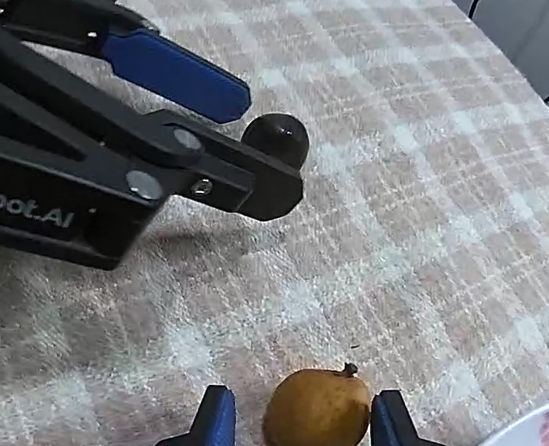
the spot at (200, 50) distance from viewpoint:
207 mm
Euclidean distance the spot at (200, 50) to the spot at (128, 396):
152 mm
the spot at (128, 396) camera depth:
127 mm
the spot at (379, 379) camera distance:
145 mm
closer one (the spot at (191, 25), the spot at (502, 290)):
the spot at (502, 290)
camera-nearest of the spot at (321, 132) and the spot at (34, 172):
the spot at (34, 172)
